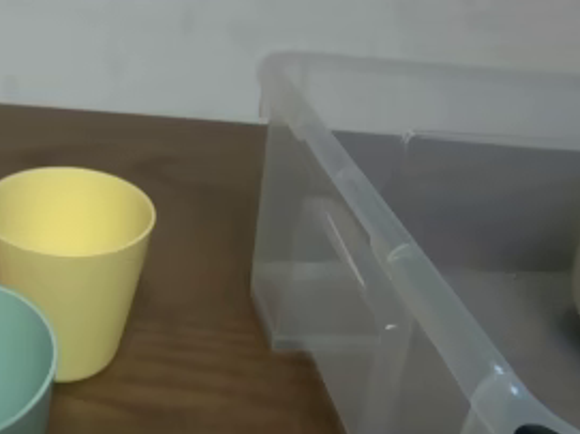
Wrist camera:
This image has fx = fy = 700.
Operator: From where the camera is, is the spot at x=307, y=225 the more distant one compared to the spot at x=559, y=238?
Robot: No.
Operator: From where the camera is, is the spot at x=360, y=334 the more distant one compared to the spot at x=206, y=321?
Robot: No.
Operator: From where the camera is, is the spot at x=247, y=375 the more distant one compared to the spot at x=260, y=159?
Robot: No.
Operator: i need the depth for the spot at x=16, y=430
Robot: 19.8 cm.
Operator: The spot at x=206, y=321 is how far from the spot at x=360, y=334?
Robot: 13.1 cm.
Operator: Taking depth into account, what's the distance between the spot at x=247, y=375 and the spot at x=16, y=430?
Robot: 17.1 cm.
